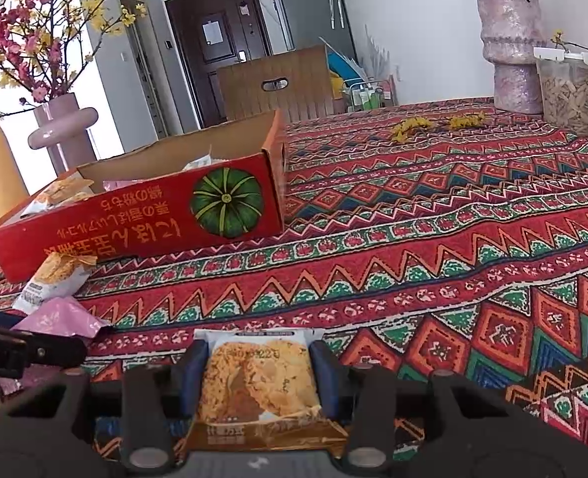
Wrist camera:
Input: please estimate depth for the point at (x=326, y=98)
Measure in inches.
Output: Its depth is about 48.0 in.
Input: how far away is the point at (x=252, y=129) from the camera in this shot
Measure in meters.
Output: About 0.472 m.
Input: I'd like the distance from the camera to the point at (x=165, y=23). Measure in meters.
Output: That's 3.843 m.
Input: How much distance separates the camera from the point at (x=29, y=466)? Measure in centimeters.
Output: Its depth is about 3.9 cm.
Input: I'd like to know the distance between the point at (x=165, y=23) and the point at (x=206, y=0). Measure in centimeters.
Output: It comes to 60.0 cm.
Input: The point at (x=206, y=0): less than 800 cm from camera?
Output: yes
